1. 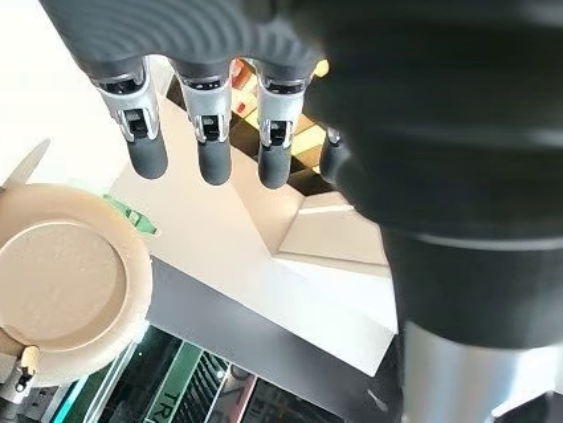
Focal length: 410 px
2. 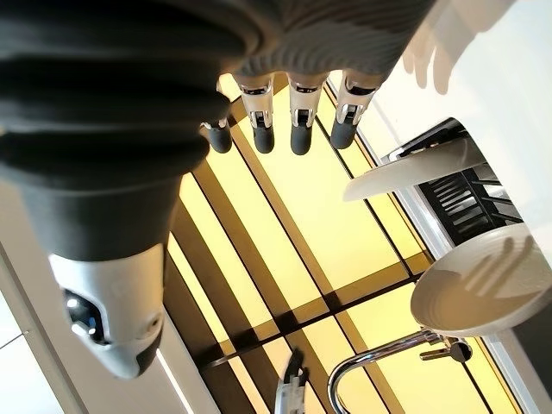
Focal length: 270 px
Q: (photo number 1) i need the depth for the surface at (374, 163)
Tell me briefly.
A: Close to 2.6 inches.
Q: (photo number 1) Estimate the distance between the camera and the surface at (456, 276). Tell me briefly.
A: About 2.7 inches.
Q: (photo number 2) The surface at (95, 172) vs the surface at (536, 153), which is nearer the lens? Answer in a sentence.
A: The surface at (95, 172) is nearer the lens.
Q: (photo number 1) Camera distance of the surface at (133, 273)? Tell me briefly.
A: Maybe 15.1 inches.
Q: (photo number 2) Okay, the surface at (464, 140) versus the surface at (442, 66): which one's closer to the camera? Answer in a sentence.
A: That's the surface at (442, 66).
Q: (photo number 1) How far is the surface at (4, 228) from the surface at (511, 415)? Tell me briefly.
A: About 14.6 inches.
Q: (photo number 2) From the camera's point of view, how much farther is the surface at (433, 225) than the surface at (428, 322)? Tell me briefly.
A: 8.2 inches farther.
